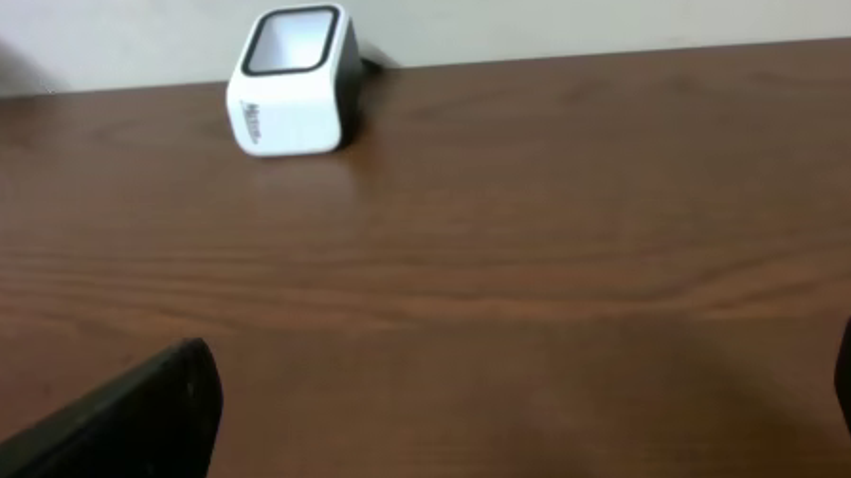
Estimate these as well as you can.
(1) How far are the pincers' tips from the white barcode scanner at column 298, row 74? Roughly is fine.
Solution: Looks like 0.42 metres.
